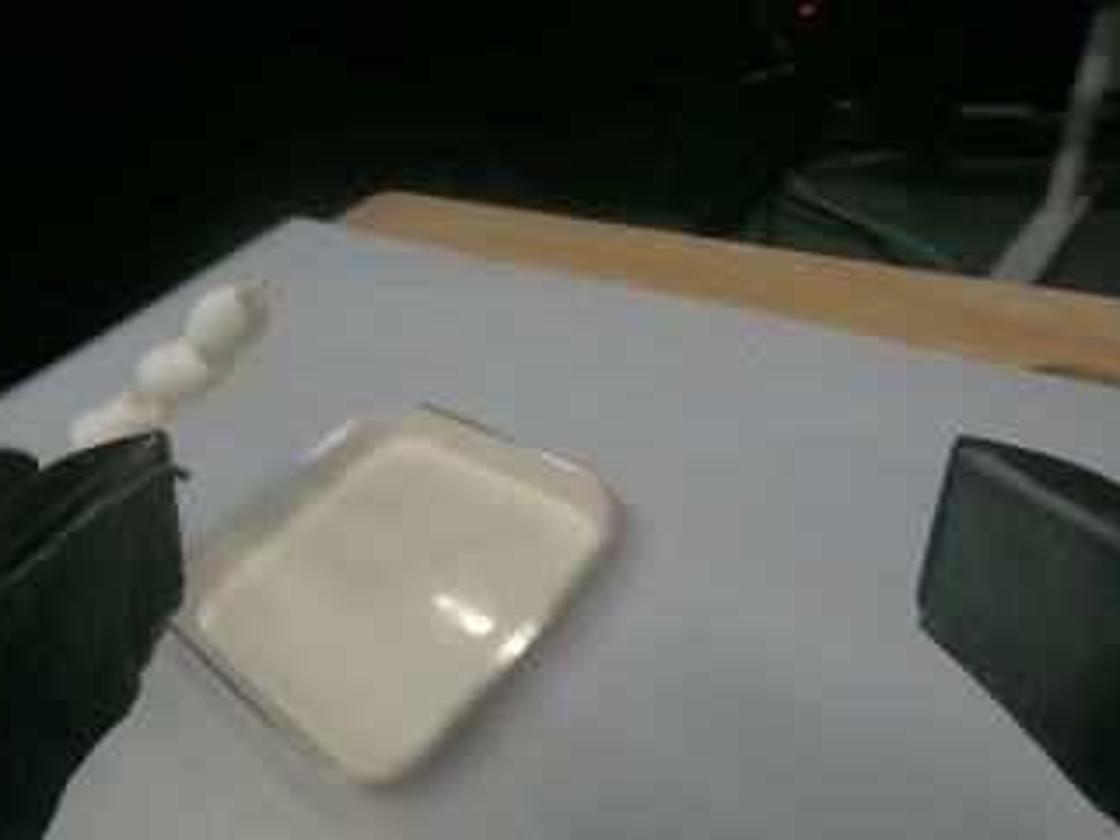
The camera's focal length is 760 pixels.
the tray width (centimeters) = 14.9
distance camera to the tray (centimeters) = 32.2
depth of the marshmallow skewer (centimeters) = 23.5
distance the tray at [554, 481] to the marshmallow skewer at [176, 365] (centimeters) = 15.9
